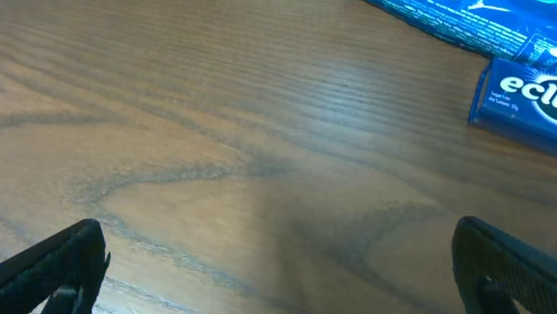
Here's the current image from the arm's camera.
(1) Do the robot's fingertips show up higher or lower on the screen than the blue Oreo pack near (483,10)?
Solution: lower
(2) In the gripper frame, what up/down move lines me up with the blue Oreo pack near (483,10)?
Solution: 42 mm up
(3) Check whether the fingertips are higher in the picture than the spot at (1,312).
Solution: yes
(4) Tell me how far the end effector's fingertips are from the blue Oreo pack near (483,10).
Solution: 182 mm
